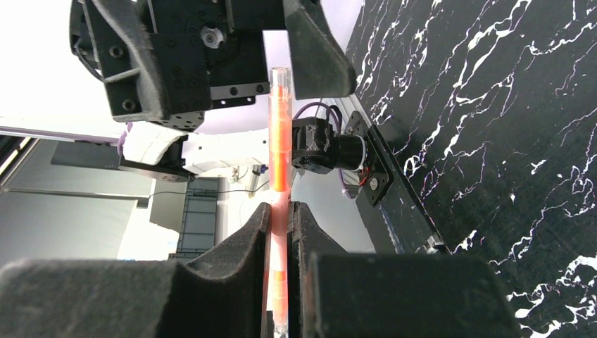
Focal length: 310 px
Comparing the surface at <202, 23> and the surface at <507, 155>, the more distant object is the surface at <507, 155>.
The camera sees the surface at <191, 27> at a depth of 19.9 cm.
Depth comparison of the surface at <412, 184> and the surface at <470, 55>: the farther is the surface at <412, 184>.
Out of the surface at <444, 213> and the surface at <498, 256>, the one further from the camera is the surface at <444, 213>.
A string stretched from the surface at <202, 23> to the surface at <507, 155> would measure 28.7 cm.
